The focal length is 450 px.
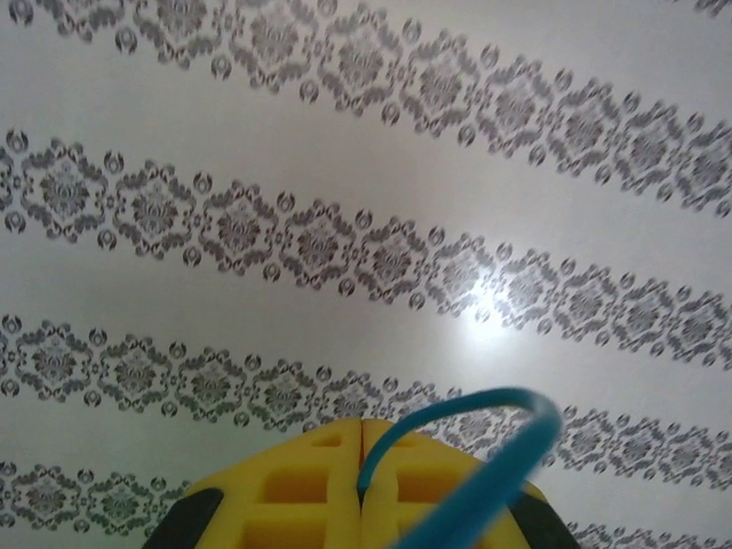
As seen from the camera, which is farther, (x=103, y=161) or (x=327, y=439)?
(x=103, y=161)

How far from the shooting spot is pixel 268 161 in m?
0.321

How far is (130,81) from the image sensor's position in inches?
11.57

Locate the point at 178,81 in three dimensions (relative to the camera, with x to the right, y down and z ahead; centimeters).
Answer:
(-12.0, -13.1, 29.8)

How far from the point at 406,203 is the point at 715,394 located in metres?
0.370

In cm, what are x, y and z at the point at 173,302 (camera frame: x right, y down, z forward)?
(-14.2, 1.9, 34.5)

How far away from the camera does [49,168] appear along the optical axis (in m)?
0.303

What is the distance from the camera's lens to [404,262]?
1.175 feet

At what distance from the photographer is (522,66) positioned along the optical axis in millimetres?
323

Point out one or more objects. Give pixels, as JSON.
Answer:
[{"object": "thin blue cable", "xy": [492, 480]}]

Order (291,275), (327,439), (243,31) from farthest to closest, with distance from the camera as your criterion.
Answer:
(291,275), (243,31), (327,439)

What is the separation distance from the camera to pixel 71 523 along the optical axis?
15.54 inches

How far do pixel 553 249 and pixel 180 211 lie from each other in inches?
11.58

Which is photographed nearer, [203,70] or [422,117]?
[203,70]

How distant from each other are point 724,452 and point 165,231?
58.0 cm

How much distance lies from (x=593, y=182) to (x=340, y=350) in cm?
24.5

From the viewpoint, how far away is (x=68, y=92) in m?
0.291

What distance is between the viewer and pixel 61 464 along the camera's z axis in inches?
14.80
